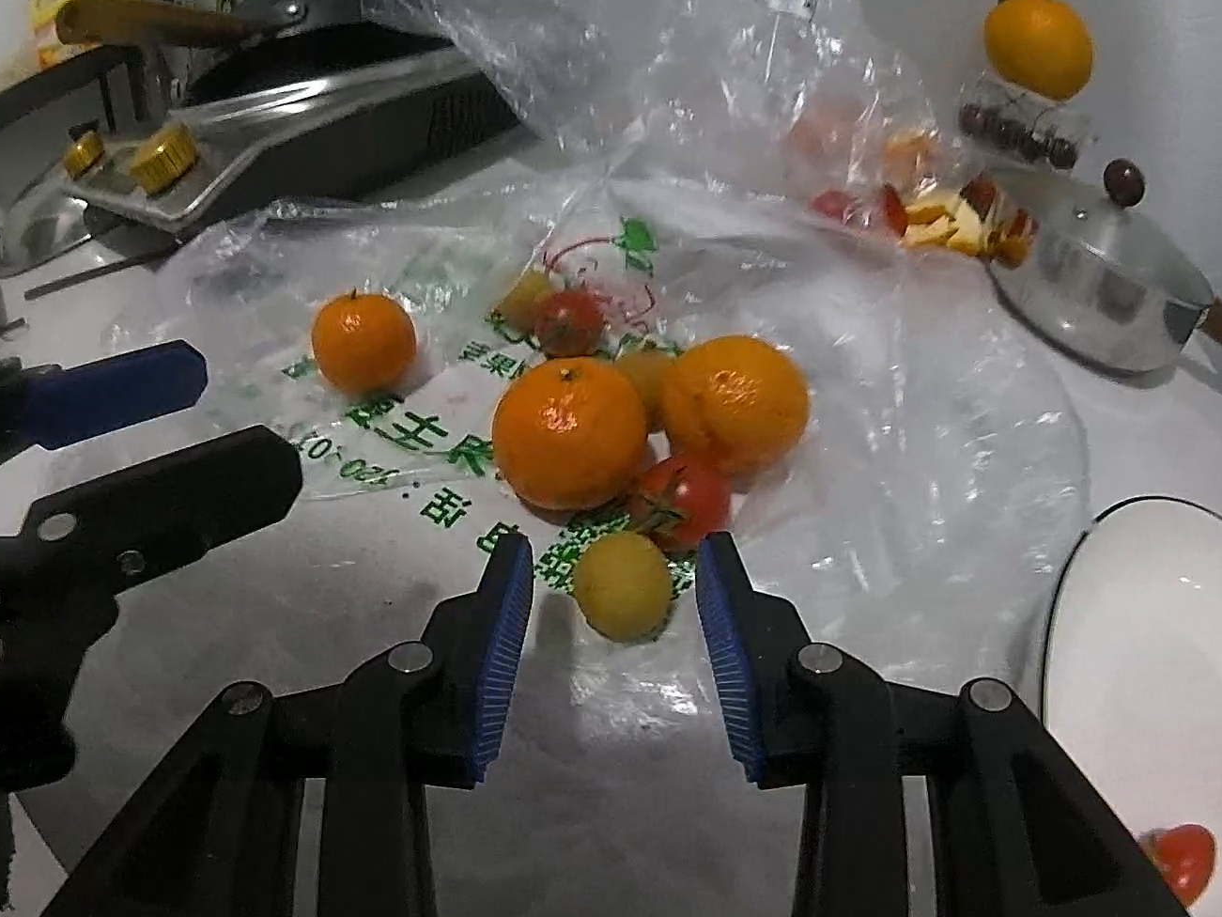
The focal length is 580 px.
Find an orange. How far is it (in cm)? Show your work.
Location: (566, 424)
Opposite edges: (492, 439), (646, 429)
Span in the image = √((646 - 492)² + (439 - 429)²) = 154 px
Physical span ≈ 4.3 cm
Distance = focal length · physical span / span in the image = 580 · 4.3 / 154 = 16.2 cm
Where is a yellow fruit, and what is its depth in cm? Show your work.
Location: (624, 589)
Opposite edges: (574, 599), (670, 575)
Span in the image = √((670 - 574)² + (599 - 575)²) = 99 px
Physical span ≈ 2.4 cm
Distance = focal length · physical span / span in the image = 580 · 2.4 / 99 = 14.1 cm
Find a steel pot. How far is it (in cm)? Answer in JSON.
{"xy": [1089, 267], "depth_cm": 21.3}
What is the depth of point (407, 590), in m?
0.147
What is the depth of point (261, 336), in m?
0.216
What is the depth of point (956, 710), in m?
0.064
